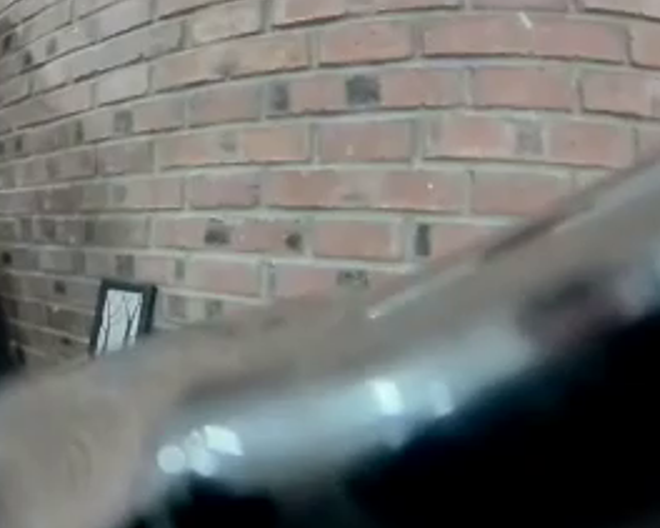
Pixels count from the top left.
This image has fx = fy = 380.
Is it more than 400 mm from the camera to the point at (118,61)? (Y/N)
Y.
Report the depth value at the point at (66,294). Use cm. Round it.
58 cm.
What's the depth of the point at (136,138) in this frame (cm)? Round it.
50 cm.
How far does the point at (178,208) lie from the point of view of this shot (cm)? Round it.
51 cm.
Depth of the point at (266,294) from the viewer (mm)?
495 mm.
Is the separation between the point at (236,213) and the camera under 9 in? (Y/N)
N.
